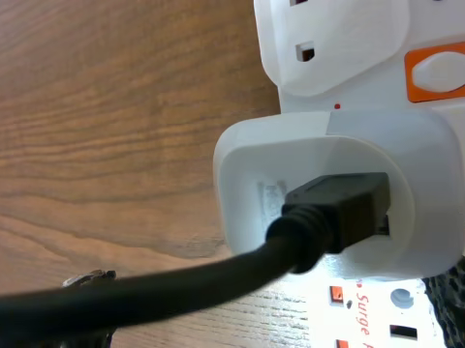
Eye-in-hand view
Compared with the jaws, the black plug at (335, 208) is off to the right.
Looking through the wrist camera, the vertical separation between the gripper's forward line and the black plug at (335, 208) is 0.05 meters up.
